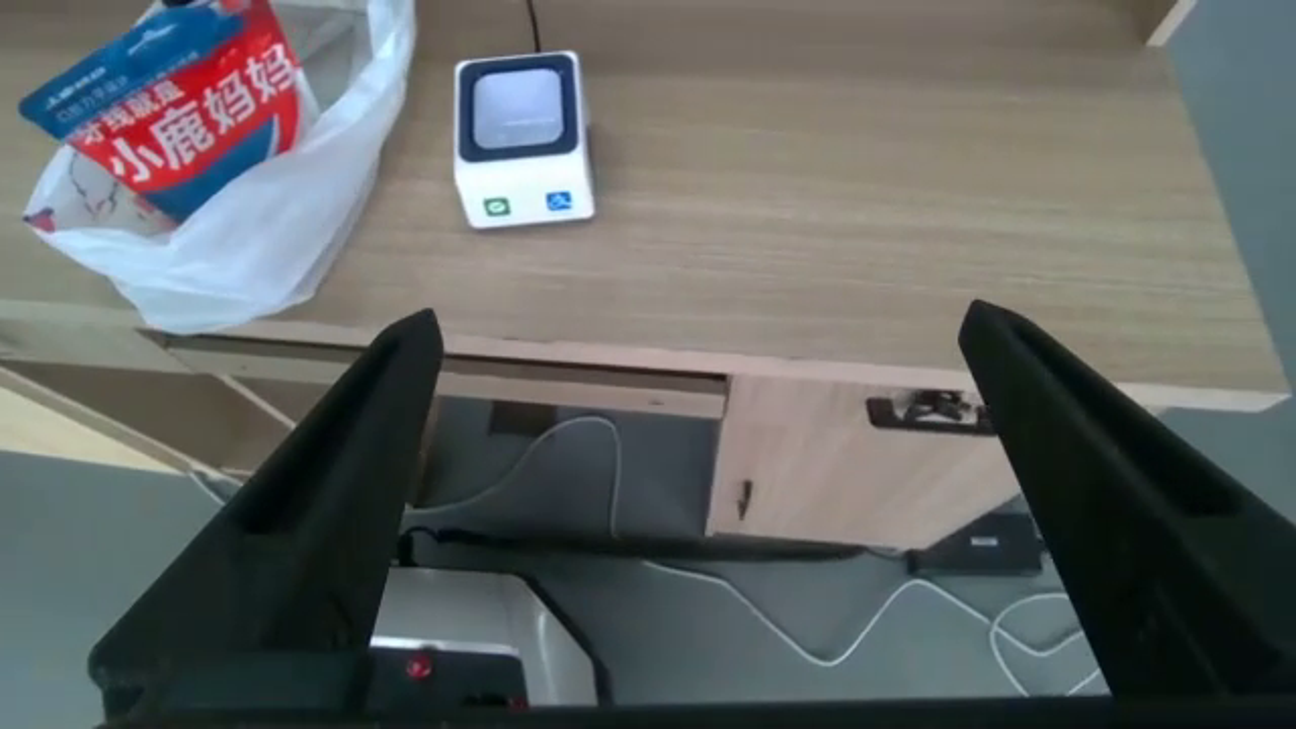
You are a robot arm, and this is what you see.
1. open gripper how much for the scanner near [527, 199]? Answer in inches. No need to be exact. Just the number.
4
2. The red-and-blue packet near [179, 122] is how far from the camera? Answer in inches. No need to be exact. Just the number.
16
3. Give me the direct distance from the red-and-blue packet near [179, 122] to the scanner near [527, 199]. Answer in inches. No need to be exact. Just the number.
8
